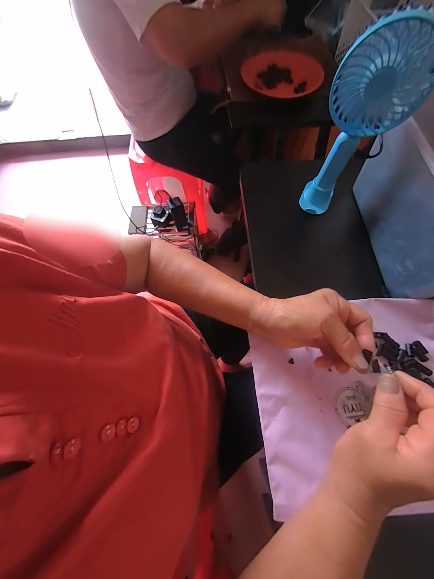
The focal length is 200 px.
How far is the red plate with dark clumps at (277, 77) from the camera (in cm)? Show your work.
Edges: (240, 74), (323, 74)
Actual span ≈ 21.5 cm
Apparent span = 323 - 240 = 83 px
Depth = focal length · actual span / apparent span = 200 · 21.5 / 83 = 51.8 cm
